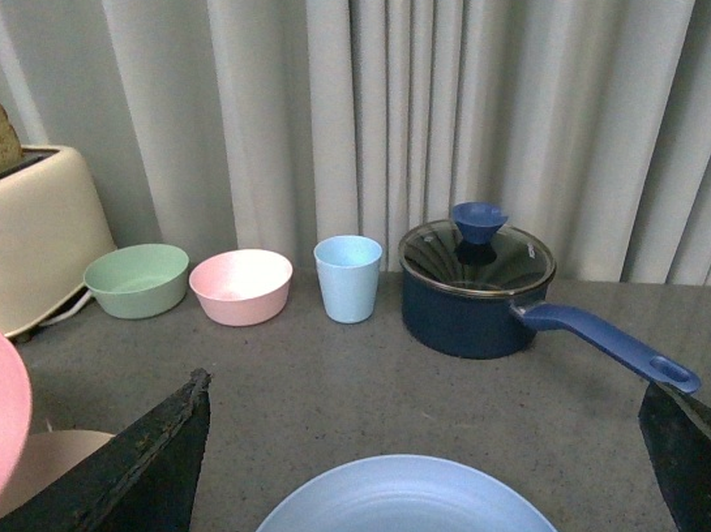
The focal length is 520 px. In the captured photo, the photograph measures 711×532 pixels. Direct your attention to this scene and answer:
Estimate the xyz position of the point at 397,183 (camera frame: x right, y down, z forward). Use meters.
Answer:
(0.051, -0.100, 0.629)

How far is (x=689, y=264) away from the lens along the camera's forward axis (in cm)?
65.9

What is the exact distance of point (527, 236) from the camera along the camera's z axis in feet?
1.952

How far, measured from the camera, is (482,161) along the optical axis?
630 millimetres

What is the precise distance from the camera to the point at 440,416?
470 mm

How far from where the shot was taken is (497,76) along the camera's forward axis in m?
0.588

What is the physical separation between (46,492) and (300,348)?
1.633 ft

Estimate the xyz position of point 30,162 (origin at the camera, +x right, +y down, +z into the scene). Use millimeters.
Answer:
(-367, -117, 602)

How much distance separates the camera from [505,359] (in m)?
0.541

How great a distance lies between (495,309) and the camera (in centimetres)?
50.5

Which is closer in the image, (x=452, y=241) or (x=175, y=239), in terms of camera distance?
(x=452, y=241)

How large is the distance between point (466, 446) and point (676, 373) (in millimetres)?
176

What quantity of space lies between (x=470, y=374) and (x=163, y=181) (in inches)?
17.50

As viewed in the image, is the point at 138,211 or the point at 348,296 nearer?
the point at 348,296

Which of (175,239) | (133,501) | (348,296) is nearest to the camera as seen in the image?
(133,501)

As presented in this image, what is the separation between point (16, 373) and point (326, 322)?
1.079 feet

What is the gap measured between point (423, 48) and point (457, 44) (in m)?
0.036

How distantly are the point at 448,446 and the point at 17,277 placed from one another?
470 mm

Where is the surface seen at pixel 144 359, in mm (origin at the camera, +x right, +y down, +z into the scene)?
(-221, 98, 551)

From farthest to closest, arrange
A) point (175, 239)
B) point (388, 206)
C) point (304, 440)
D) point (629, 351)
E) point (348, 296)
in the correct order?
1. point (175, 239)
2. point (388, 206)
3. point (348, 296)
4. point (304, 440)
5. point (629, 351)

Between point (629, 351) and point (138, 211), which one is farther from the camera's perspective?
point (138, 211)

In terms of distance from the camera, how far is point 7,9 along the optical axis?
1.907ft

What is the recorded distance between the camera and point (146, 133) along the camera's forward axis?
0.633 meters
